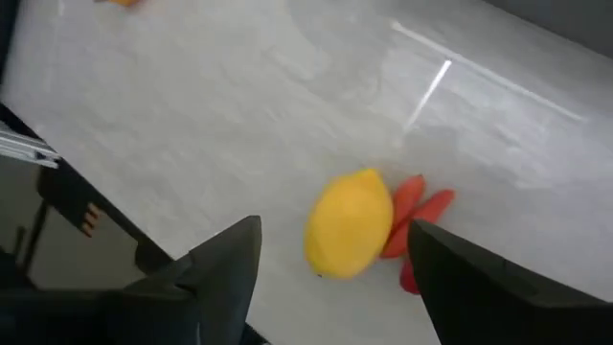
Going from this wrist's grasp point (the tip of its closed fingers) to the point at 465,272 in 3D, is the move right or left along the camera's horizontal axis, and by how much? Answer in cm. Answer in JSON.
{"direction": "right", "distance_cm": 2.7}

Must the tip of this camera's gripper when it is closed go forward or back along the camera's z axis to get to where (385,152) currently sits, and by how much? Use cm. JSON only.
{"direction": "forward", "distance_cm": 9.6}

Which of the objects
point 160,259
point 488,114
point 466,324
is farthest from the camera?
point 160,259

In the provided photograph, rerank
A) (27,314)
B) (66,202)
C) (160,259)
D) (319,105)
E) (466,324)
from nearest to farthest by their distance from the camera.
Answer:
1. (27,314)
2. (466,324)
3. (319,105)
4. (160,259)
5. (66,202)

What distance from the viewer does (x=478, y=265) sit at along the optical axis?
7.1cm

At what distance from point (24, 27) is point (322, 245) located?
15.51 inches

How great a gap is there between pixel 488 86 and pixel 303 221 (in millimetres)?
148

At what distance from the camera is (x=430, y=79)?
7.53 inches

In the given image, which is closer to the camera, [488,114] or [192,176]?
[488,114]

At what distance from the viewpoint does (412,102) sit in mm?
196

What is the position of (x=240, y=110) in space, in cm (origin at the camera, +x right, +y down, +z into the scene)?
(-5.2, -5.0, 24.1)

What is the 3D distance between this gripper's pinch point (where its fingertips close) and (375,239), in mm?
72

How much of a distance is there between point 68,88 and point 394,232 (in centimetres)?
34.0

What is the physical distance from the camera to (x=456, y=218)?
0.634ft

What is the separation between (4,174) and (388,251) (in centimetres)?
44.7

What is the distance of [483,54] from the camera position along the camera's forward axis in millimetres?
180

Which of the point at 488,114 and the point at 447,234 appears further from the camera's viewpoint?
the point at 488,114

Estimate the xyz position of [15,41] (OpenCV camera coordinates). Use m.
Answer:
(-0.314, -0.143, 0.332)

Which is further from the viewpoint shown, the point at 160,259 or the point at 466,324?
the point at 160,259

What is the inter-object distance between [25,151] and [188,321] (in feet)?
1.285

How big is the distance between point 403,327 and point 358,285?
40mm

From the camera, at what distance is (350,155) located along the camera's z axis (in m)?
0.214

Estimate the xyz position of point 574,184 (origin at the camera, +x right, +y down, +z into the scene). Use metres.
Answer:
(0.147, 0.005, 0.170)

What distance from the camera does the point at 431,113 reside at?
193 mm

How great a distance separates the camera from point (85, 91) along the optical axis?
0.301 m

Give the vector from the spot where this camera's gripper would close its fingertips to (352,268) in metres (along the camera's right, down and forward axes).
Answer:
(0.015, 0.035, 0.069)

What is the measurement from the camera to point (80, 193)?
0.318 m
